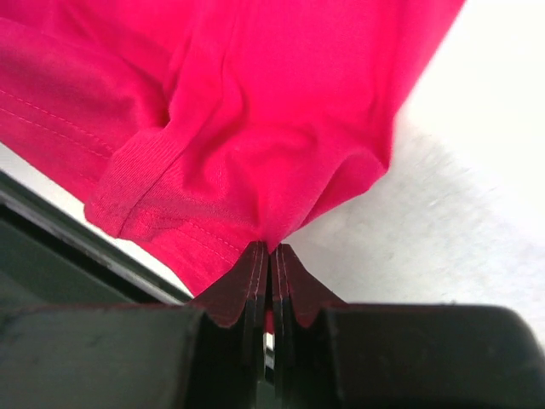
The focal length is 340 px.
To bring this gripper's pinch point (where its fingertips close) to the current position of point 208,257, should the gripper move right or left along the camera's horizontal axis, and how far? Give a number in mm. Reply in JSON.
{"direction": "left", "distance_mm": 26}

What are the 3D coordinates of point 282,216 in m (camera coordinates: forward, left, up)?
(0.136, -0.005, -0.005)

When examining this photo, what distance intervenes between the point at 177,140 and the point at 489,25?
0.453ft

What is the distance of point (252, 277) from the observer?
0.324 feet

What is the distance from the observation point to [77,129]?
156 millimetres

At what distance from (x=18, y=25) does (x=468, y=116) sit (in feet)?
0.67

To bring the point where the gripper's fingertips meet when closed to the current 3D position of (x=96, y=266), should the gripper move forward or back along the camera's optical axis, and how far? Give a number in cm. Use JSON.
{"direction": "forward", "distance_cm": 5.4}

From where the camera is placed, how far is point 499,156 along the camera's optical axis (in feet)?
0.49

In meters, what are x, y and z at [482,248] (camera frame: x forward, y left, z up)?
(0.164, -0.104, -0.022)

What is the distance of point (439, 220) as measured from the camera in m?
0.16

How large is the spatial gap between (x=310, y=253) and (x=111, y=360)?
0.15m

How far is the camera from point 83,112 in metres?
0.15

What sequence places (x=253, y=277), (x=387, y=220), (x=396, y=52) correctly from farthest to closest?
(x=387, y=220), (x=396, y=52), (x=253, y=277)

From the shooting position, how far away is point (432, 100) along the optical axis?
0.15m

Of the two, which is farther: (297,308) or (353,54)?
(353,54)

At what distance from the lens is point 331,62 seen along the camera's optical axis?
13.6 cm

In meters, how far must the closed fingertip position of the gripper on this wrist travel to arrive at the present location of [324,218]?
0.04

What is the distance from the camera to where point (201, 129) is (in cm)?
14.1

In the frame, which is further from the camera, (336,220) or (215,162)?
(336,220)

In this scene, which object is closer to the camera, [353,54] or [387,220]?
[353,54]

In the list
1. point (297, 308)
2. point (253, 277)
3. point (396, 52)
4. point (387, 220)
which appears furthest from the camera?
point (387, 220)

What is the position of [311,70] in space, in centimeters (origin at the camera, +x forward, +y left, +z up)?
(13.8, -1.7, 5.5)

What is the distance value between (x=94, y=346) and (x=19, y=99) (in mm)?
176

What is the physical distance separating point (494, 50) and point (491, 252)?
9.3cm

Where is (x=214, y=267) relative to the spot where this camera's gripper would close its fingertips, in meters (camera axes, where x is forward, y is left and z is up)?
(0.007, 0.023, -0.011)

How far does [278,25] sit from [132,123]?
7.5cm

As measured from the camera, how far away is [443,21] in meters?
0.13
